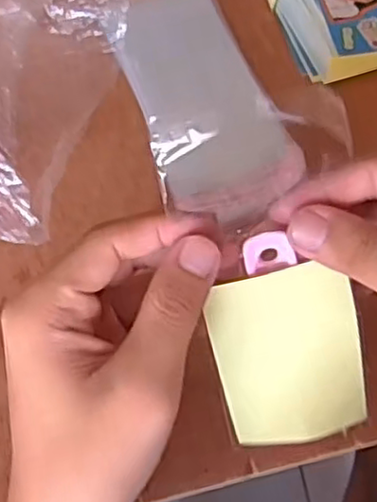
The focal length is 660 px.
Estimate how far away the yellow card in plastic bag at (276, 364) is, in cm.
28.6
